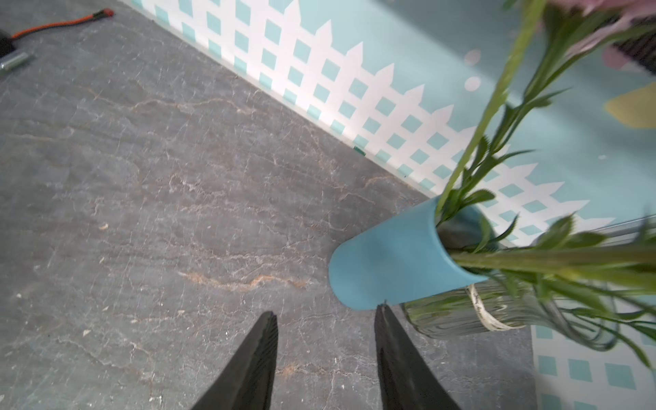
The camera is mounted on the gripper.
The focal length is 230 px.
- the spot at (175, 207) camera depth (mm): 329
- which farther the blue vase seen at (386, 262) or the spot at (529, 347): spot at (529, 347)
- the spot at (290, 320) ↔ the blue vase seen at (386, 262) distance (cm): 16.9
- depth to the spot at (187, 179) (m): 0.351
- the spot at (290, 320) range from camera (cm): 32.1
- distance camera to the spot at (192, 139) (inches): 14.9
